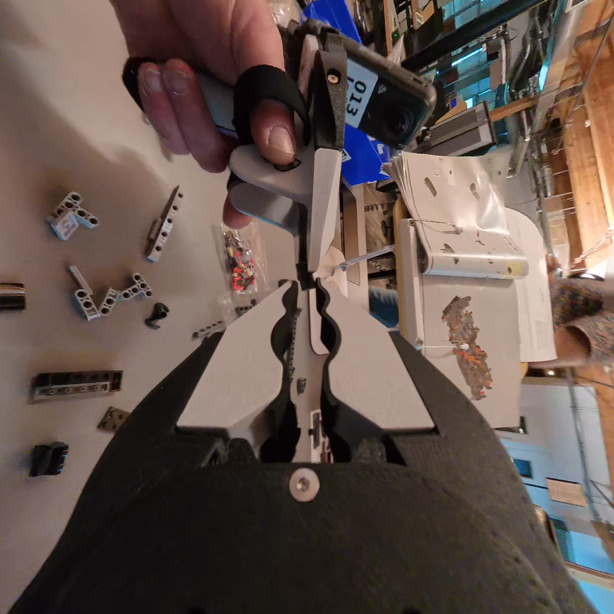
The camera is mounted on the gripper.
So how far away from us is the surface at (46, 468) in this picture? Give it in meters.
Somewhere near 0.161 m.

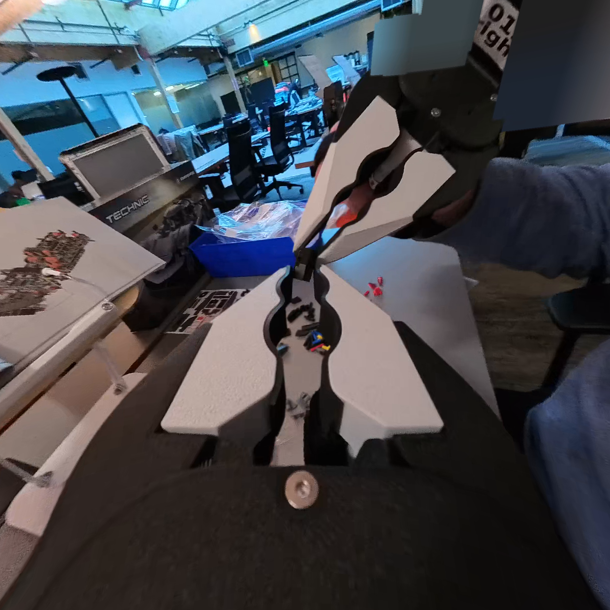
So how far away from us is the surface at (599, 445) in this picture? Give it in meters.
Somewhere near 0.238 m.

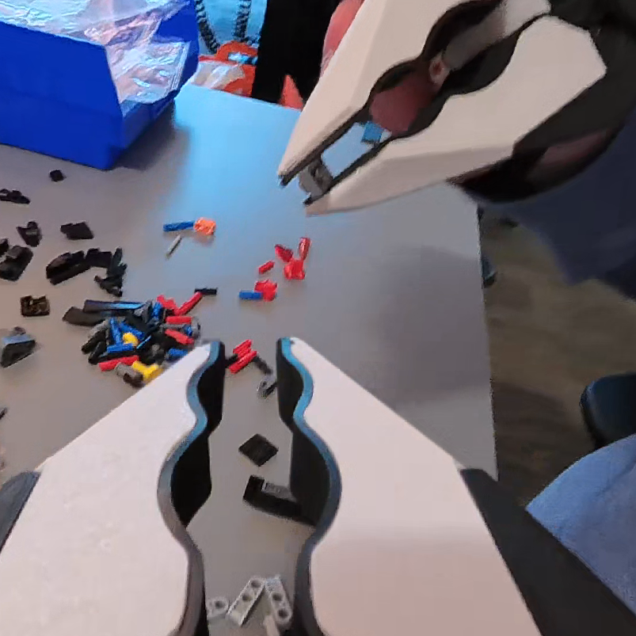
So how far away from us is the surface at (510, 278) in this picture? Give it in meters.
Somewhere near 2.106 m.

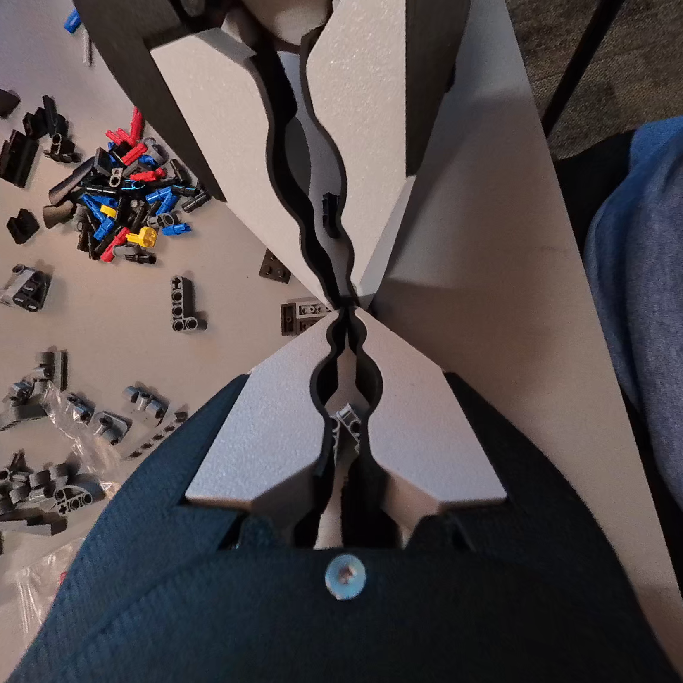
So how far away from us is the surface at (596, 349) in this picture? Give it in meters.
Somewhere near 0.140 m.

